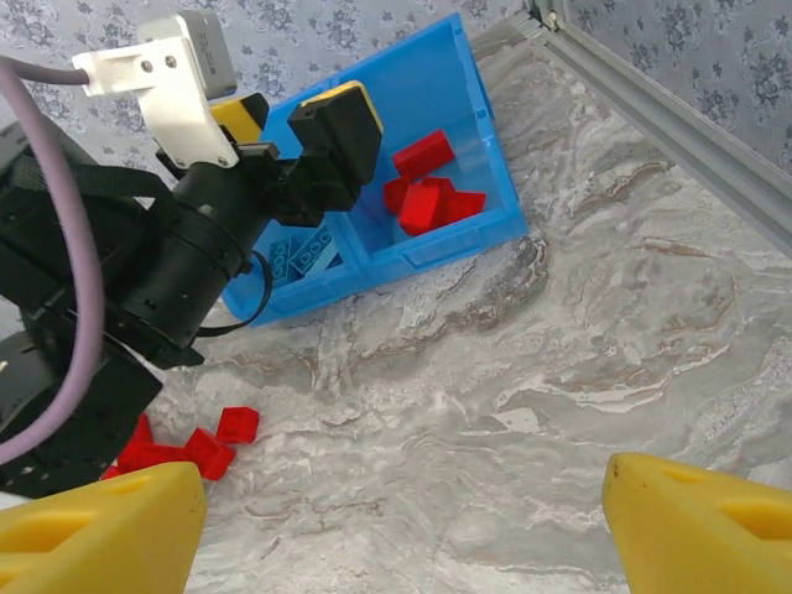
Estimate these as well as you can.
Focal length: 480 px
Q1. gripper aperture needed for the red lego @ x=238, y=427?
A1. Close to 39 mm.

Q2. Find the distance between the light blue plastic brick @ x=309, y=253 and the camera.
A2. That's 548 mm.

Q3. how far is the bright blue rectangular plastic bin @ x=425, y=86 from the light blue plastic brick @ x=309, y=253 in real life
A3. About 229 mm, straight-line.

